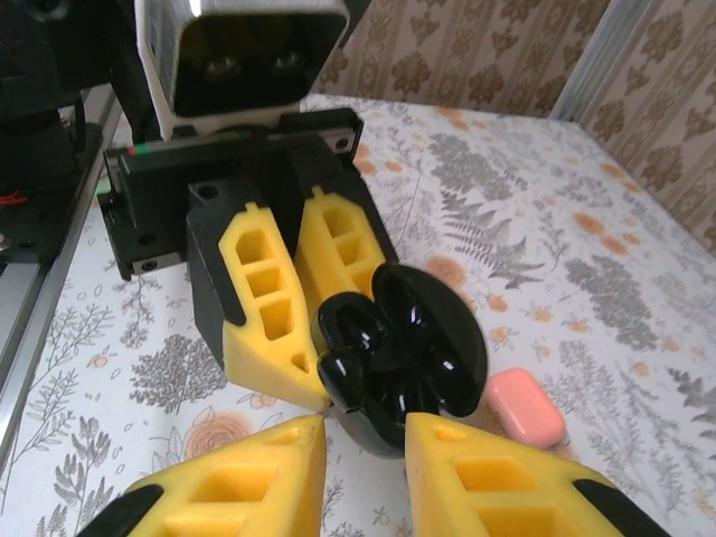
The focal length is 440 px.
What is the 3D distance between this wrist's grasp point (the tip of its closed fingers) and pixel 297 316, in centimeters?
4.8

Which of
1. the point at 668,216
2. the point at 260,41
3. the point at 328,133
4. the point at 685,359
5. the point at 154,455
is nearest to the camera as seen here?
the point at 260,41

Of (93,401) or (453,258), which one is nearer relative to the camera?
(93,401)

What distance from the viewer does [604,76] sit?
752mm

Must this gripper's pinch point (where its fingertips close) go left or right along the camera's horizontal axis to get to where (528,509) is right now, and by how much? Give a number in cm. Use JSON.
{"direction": "right", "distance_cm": 2.1}

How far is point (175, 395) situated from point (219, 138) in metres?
0.20

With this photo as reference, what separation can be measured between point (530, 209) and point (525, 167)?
0.10 metres

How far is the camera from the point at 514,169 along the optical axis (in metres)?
0.60

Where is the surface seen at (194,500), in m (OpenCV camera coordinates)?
(-0.023, 0.033, 0.061)

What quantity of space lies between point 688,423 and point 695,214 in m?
0.38

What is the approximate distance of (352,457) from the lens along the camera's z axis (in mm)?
281

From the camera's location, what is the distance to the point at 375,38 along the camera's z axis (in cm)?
66.7

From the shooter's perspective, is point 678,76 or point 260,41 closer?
point 260,41

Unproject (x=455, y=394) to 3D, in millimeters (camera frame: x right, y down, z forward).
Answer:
(25, 33, 115)

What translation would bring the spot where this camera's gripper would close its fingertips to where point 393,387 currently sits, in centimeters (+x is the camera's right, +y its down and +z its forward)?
(0.8, -0.3, 2.7)

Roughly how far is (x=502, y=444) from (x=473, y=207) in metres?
0.46

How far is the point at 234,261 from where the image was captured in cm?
12.9

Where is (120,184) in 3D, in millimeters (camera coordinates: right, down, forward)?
(-78, -27, 140)

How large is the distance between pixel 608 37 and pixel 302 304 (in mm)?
824

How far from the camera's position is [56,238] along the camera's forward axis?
0.34 m

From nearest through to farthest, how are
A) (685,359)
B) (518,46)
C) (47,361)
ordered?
(47,361), (685,359), (518,46)

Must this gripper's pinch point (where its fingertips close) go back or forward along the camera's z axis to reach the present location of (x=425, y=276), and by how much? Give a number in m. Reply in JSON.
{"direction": "forward", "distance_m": 0.032}

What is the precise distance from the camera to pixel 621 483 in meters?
0.30

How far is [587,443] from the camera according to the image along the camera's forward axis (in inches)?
12.70

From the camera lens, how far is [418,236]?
45.3 centimetres

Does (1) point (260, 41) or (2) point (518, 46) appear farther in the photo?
(2) point (518, 46)

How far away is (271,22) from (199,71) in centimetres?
2.1
